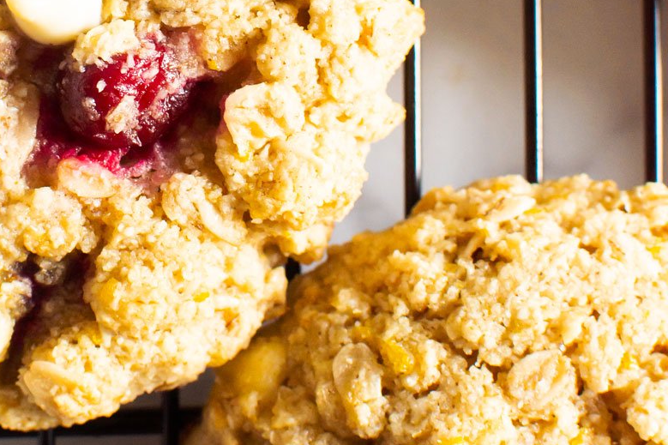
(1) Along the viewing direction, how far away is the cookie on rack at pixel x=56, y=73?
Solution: 21.1cm
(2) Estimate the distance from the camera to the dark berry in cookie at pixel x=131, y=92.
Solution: 20.8cm
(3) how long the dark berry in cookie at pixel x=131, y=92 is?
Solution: 1.5cm
